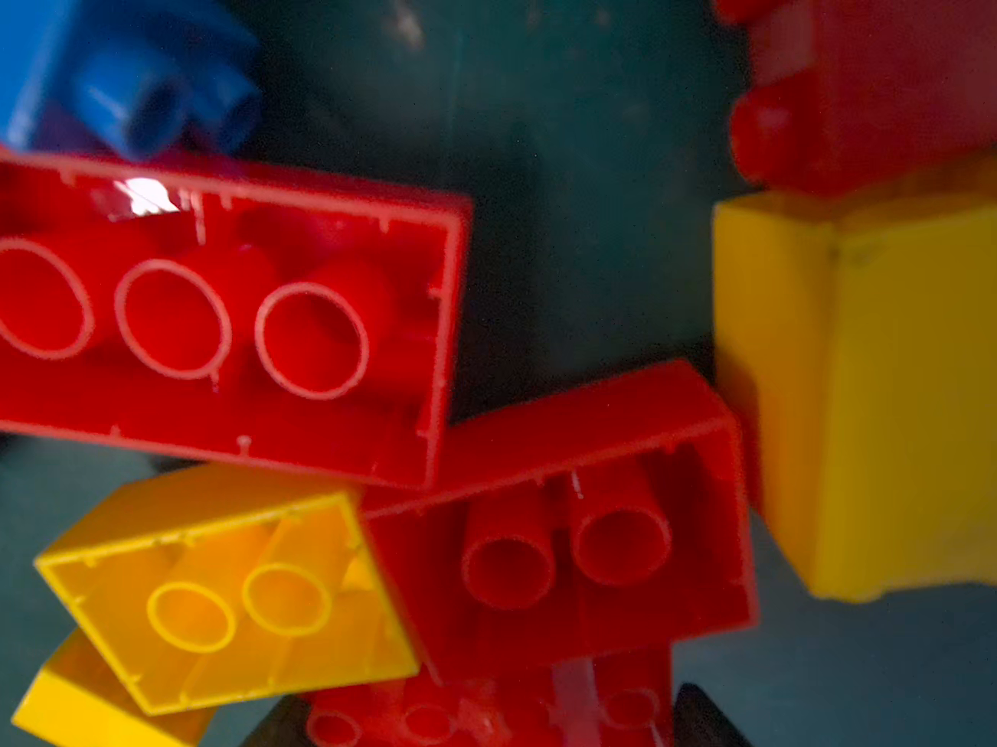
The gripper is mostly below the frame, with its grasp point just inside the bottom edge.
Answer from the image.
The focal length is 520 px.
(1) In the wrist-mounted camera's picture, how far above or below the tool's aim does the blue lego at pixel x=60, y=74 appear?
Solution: 0.094 m up
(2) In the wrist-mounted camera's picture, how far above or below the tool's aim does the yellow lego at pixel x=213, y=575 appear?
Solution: 0.035 m up
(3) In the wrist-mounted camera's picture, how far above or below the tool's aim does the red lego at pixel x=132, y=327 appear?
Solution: 0.071 m up
